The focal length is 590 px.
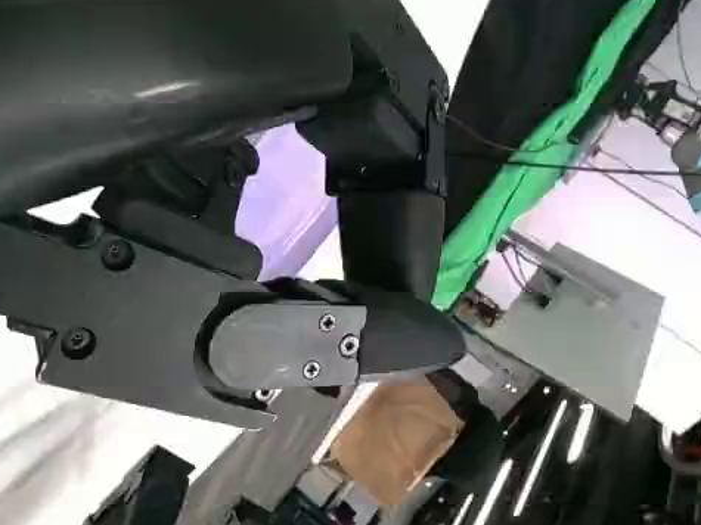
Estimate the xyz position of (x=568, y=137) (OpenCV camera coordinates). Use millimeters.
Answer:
(413, -237, 1083)

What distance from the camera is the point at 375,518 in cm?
643.8

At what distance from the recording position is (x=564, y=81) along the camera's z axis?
784 millimetres

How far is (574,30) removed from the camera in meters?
0.740

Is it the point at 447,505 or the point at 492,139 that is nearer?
the point at 492,139

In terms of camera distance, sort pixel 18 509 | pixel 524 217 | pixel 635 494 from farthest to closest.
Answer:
1. pixel 635 494
2. pixel 524 217
3. pixel 18 509

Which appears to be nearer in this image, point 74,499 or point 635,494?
point 74,499

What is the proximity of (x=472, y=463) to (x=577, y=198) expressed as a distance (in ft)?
3.393

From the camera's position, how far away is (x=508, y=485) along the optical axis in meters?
5.722

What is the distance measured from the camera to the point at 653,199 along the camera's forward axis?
6.530 feet

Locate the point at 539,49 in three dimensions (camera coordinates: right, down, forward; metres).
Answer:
(0.255, -0.289, 0.769)

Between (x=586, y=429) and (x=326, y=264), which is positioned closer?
(x=326, y=264)

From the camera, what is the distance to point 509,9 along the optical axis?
75.8 centimetres

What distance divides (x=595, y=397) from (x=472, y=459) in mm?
879

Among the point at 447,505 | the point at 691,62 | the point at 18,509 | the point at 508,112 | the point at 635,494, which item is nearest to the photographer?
the point at 18,509

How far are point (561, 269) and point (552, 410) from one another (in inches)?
185.54

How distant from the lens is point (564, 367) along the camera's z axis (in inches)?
52.16

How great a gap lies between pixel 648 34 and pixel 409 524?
245.77 inches

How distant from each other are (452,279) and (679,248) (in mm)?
1398

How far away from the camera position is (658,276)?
208.3 cm

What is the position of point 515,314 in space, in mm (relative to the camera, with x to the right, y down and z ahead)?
(405, 129, 1423)

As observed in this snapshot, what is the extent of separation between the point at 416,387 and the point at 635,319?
1.919 ft

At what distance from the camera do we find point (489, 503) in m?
5.661
